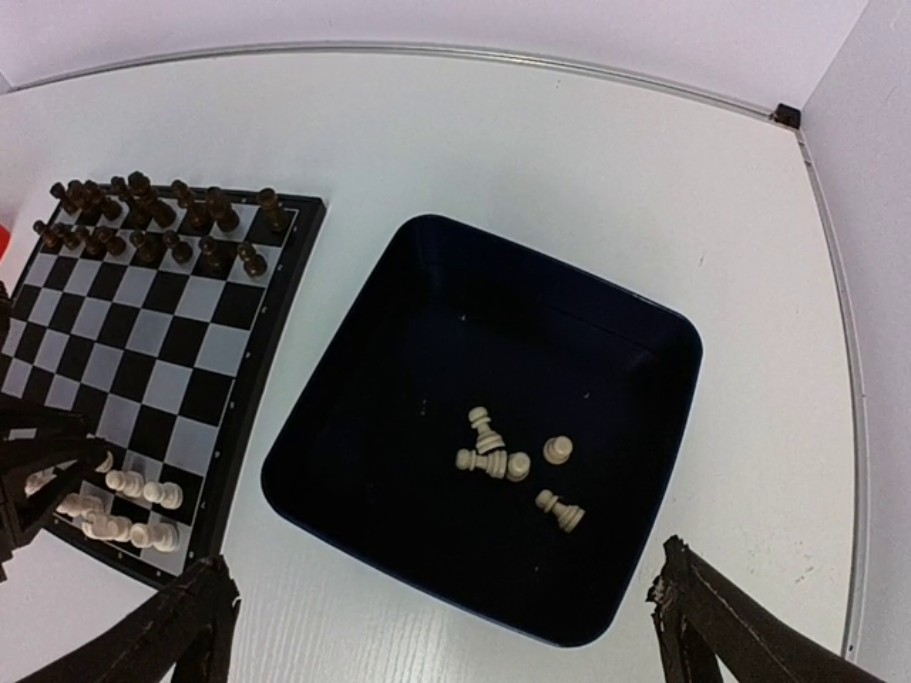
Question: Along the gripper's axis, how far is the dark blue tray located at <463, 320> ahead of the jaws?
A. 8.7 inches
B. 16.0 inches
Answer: A

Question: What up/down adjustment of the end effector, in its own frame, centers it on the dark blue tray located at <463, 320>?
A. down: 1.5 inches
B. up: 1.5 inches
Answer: A

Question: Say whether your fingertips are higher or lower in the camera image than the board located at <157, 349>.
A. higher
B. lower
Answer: B

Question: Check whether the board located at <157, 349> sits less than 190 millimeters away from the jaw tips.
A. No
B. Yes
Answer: A

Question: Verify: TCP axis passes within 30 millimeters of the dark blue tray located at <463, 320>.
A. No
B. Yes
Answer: A

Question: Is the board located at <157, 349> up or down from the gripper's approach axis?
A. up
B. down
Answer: B

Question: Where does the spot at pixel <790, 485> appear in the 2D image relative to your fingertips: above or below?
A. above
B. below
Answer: A

